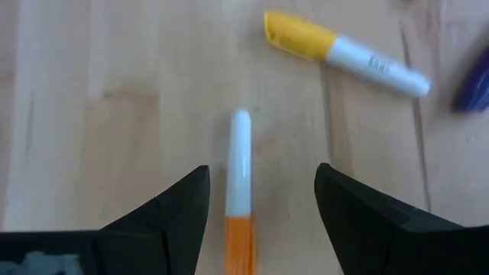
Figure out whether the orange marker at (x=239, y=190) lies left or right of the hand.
left
